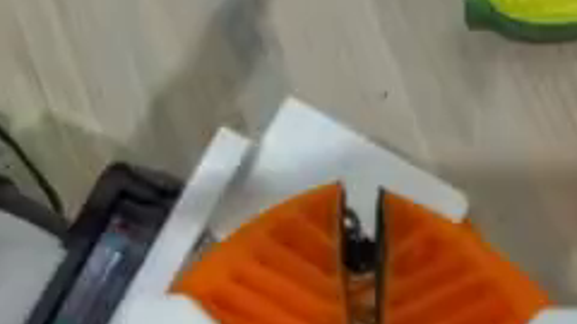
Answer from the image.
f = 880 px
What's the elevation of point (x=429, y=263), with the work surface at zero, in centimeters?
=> roughly 26.5cm
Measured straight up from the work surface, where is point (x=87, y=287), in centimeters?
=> roughly 19.5cm
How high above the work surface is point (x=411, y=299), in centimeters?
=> roughly 27.3cm
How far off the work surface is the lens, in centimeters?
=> roughly 38.4cm
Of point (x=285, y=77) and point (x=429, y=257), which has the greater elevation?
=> point (x=429, y=257)
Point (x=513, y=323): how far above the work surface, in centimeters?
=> roughly 27.6cm
